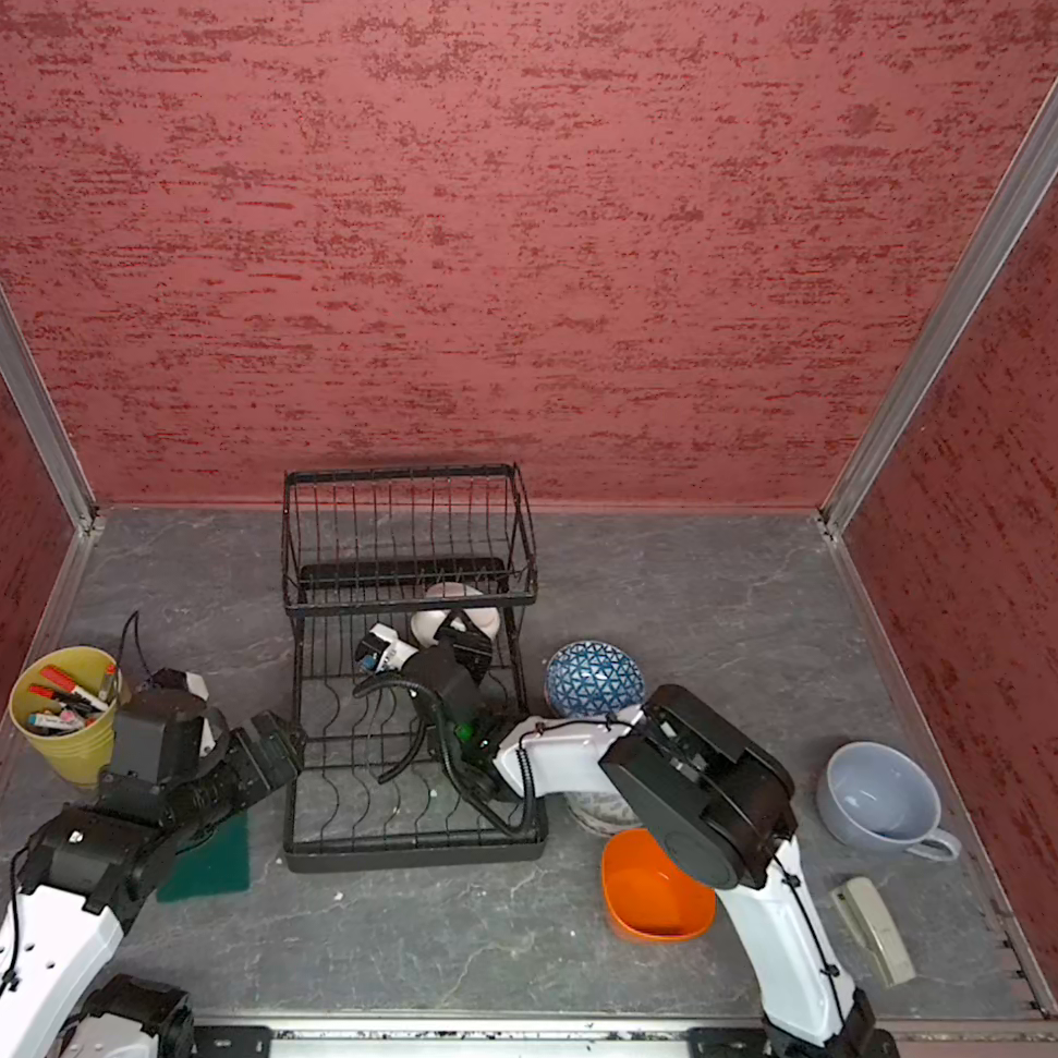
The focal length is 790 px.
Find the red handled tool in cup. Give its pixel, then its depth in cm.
(74, 700), 90.3 cm
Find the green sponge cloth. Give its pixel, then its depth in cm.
(210, 865), 87.3 cm
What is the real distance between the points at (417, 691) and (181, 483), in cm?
64.9
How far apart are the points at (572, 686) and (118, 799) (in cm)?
57.1
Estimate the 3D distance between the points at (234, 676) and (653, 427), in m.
0.688
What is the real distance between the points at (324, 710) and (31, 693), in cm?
33.6
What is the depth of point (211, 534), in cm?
120.7
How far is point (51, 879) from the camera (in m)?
0.519
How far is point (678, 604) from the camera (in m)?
1.131
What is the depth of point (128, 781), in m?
0.581
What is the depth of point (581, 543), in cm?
120.8
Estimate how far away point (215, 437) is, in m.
1.171
